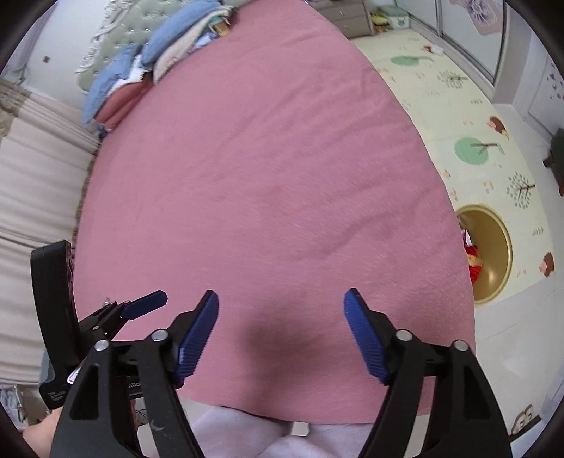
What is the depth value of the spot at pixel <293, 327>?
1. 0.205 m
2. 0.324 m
2
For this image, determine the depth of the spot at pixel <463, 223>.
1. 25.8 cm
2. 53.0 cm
2
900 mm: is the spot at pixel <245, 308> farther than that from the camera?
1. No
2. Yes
1
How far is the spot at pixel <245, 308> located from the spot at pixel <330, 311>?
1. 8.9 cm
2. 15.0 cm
2
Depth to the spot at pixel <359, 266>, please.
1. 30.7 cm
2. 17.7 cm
1
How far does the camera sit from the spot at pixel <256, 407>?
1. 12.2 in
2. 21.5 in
1
